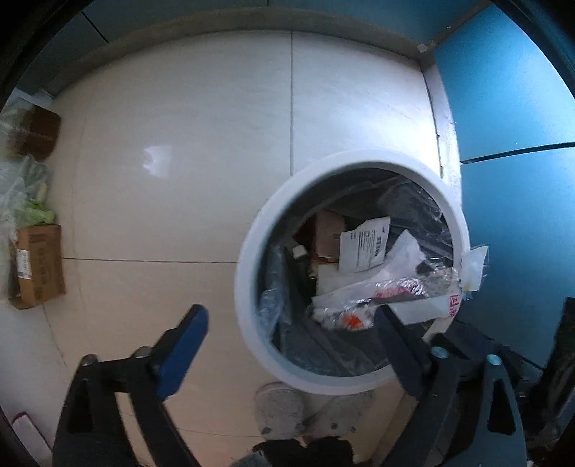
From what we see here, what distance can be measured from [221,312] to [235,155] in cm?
29.7

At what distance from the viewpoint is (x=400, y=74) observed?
0.38 meters

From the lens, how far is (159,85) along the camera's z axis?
1.109ft

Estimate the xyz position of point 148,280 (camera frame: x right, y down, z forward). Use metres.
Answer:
(-0.279, 0.081, 0.376)

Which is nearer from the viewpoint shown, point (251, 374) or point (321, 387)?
point (321, 387)

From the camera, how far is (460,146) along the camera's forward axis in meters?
0.33

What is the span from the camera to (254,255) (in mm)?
151

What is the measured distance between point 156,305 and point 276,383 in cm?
30.7

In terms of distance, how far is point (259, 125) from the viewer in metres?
0.37

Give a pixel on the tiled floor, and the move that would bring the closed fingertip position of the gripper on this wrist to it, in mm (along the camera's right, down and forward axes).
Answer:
[180, 144], offset (-205, -219, 229)

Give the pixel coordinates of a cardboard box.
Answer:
[40, 266]

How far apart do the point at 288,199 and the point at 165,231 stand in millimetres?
318

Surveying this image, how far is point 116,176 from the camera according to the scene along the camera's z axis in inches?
13.75

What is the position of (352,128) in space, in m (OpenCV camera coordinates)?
(0.131, -0.225, 0.390)

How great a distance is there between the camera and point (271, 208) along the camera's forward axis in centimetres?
15.1

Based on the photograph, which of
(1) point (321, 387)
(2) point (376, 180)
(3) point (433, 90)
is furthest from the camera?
(3) point (433, 90)

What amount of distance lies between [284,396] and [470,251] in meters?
0.44

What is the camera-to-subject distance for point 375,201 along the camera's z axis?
0.794ft

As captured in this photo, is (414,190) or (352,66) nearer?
(414,190)
